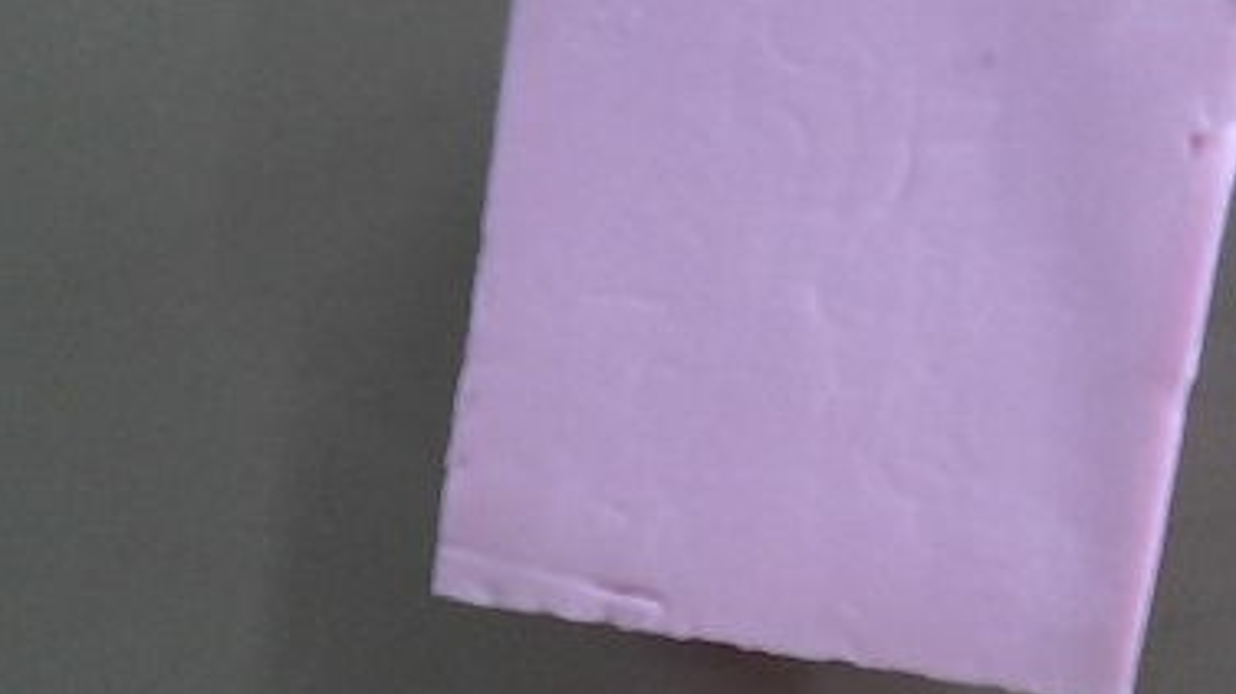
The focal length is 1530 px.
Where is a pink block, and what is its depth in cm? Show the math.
Pixel: (849, 277)
Opposite edges: (483, 223), (1201, 335)
Size in the image = sqrt((1201 - 483)^2 + (335 - 223)^2) = 727 px
True size: about 6.1 cm
Depth = focal length * true size / size in the image = 1530 * 6.1 / 727 = 12.8 cm
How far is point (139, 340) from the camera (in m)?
0.18
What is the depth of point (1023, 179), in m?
0.13
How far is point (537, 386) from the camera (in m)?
0.13
